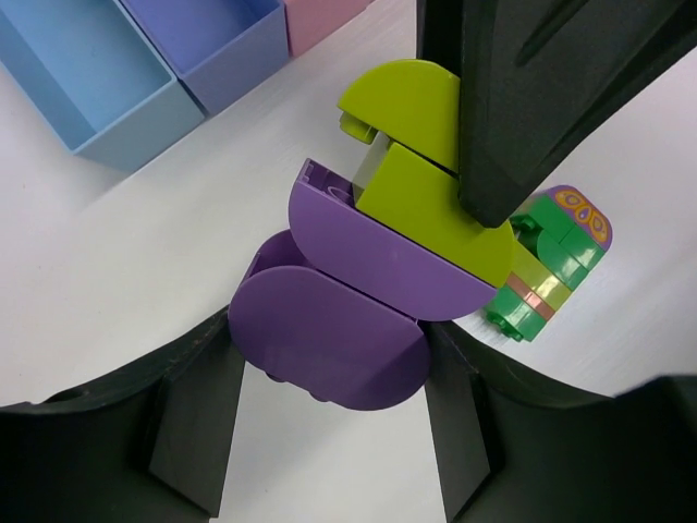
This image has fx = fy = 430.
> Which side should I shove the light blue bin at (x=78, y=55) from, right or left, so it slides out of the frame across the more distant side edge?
left
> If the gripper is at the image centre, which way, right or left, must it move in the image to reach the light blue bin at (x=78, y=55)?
left
